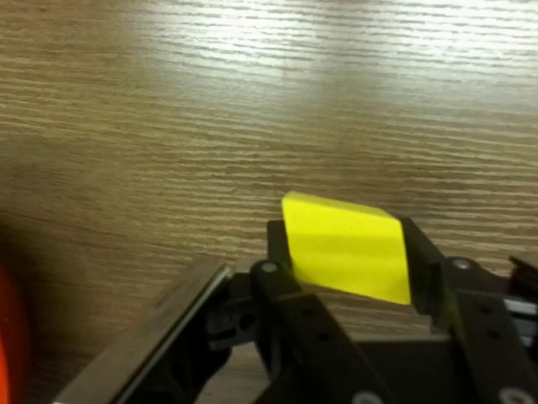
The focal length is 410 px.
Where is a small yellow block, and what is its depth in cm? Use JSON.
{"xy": [348, 247], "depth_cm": 14.5}
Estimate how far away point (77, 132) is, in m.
0.202
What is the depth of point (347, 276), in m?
0.144
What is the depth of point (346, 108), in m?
0.181
